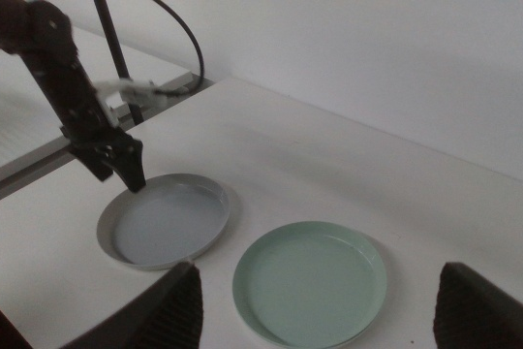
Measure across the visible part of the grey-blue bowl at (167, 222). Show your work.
Real span ~ 18.6 cm
Edge pixels: (105, 252), (227, 191)
Span in the image = sqrt((227 - 105)**2 + (252 - 191)**2) = 136 px
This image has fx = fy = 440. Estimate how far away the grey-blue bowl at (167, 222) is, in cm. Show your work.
Distance = focal length * real span / span in the image = 440 * 18.6 / 136 = 60.2 cm
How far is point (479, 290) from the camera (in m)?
0.10
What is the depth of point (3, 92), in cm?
98.5
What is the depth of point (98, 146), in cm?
55.3
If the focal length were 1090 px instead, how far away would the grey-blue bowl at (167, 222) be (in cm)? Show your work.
Distance = focal length * real span / span in the image = 1090 * 18.6 / 136 = 149.1 cm
